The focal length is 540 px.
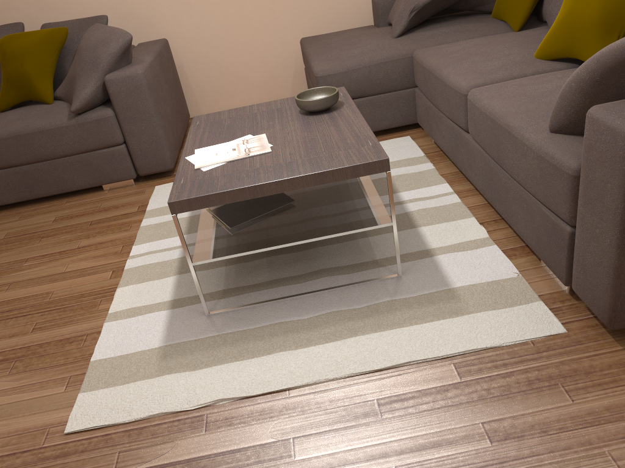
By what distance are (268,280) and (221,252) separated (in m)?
0.33

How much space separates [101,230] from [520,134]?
94.7 inches

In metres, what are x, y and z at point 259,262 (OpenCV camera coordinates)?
(-0.25, 0.14, 2.61)

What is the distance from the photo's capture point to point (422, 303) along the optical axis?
2.14m

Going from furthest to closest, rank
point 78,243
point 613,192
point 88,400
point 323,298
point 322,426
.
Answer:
point 78,243 → point 323,298 → point 88,400 → point 322,426 → point 613,192

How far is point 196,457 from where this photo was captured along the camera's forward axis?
5.56 ft

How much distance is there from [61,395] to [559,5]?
3318 millimetres

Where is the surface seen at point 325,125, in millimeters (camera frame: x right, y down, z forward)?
(61, -503, 2498)

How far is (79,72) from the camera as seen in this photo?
11.6ft

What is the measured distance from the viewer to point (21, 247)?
3243 millimetres

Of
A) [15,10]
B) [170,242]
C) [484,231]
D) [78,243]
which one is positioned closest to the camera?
[484,231]

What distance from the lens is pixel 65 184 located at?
12.3 feet

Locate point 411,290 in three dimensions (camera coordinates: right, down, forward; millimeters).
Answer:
(405, 232, 2225)

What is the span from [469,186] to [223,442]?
1896 millimetres

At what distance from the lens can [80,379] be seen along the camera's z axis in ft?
6.92

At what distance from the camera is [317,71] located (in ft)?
11.7

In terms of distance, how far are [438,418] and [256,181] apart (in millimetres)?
1056

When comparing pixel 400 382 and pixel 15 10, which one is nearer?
pixel 400 382

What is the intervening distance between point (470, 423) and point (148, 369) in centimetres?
120

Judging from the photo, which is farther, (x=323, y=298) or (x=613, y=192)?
(x=323, y=298)

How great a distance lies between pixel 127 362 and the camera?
2.13 metres

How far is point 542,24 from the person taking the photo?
11.7 ft

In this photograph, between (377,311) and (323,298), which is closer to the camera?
(377,311)
